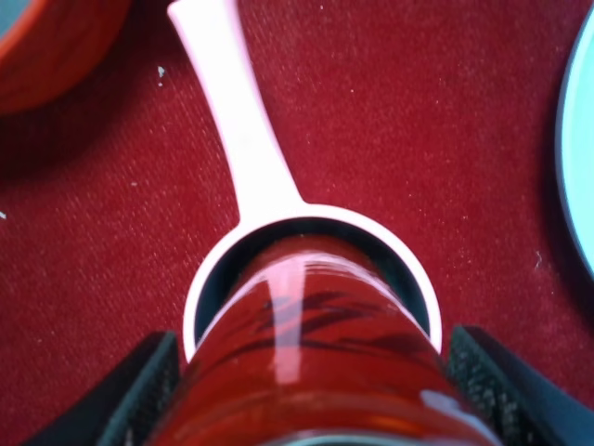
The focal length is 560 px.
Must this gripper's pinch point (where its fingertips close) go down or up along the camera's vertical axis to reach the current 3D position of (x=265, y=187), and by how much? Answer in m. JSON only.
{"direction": "up", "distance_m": 0.046}

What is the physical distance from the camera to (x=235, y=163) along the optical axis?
220 mm

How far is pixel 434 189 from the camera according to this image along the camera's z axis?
23.4cm

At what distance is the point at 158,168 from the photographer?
0.240m

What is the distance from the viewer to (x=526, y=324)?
239mm

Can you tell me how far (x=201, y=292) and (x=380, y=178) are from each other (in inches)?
3.60

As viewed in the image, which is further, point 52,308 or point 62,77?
point 52,308

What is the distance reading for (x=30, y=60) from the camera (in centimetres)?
19.0

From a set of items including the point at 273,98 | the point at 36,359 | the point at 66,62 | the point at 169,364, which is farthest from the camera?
the point at 36,359

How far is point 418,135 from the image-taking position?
23.2cm

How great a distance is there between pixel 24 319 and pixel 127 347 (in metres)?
0.048

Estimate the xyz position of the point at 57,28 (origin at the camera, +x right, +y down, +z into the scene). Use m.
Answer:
(-0.079, -0.066, 0.187)

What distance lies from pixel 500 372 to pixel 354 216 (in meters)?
0.093

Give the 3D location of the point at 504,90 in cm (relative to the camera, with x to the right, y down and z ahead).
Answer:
(8.4, -5.5, 22.8)

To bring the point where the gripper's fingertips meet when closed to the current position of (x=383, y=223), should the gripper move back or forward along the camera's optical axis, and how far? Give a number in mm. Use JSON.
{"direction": "forward", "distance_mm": 118}

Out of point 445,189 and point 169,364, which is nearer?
point 169,364

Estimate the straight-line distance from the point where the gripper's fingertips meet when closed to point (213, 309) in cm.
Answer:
9.1

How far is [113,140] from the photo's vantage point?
0.240 metres

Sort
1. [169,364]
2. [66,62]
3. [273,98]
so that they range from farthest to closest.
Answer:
[273,98]
[66,62]
[169,364]

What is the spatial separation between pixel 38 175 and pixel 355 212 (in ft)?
0.451

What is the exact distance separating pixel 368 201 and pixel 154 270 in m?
0.098

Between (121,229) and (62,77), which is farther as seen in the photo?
(121,229)

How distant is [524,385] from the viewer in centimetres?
9.2

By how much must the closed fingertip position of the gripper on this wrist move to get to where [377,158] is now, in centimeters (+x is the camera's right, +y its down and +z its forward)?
(3.0, -5.9, 11.4)

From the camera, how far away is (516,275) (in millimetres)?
237

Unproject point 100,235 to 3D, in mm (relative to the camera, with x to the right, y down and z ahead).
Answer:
(-85, 4, 245)
